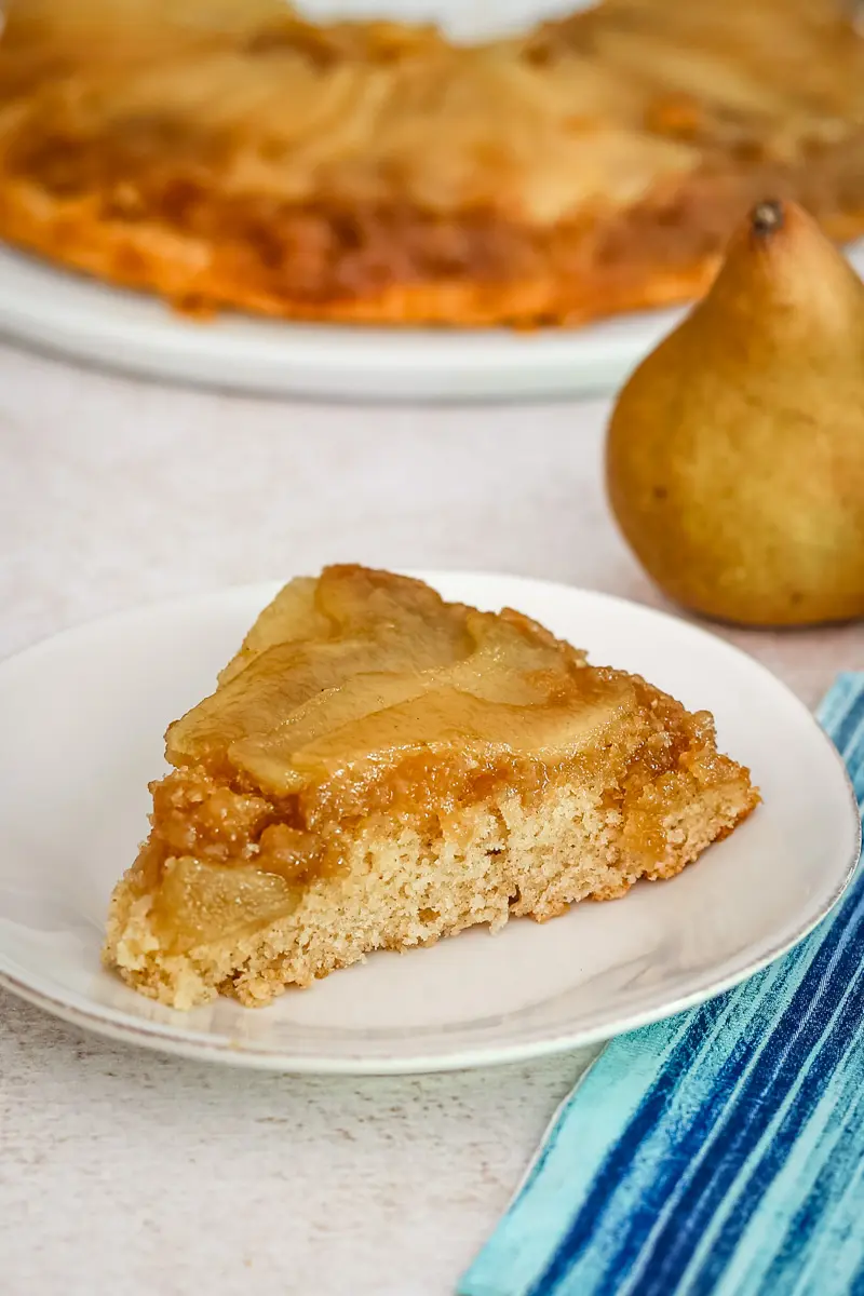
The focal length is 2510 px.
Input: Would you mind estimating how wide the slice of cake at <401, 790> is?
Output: about 0.071 m
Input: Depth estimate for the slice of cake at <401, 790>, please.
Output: about 0.460 m
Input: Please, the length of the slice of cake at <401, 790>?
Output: about 0.115 m
